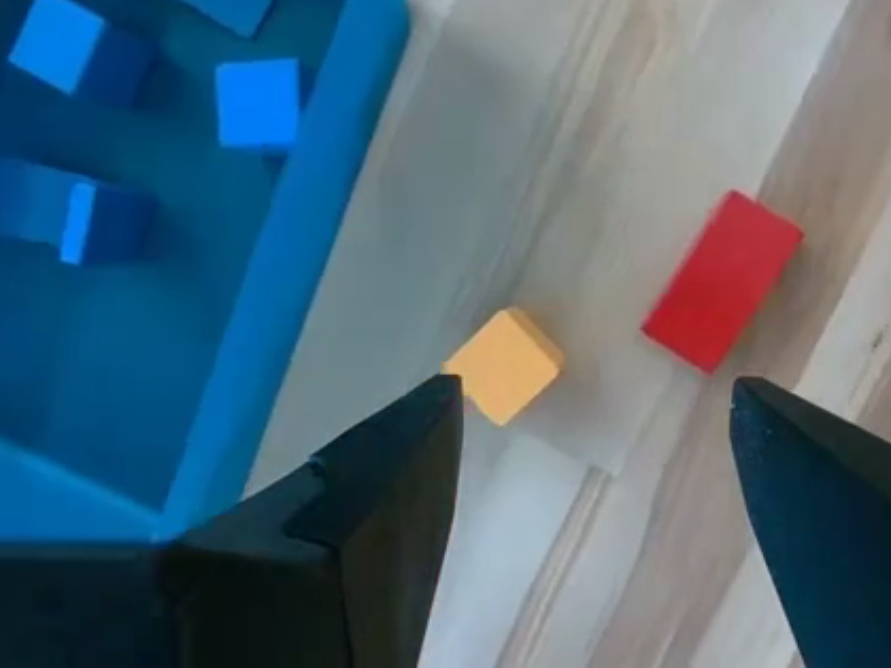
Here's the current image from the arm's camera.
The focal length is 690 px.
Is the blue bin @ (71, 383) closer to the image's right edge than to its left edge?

no

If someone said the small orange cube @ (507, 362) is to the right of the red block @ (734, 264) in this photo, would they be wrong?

yes

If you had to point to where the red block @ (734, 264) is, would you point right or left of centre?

right

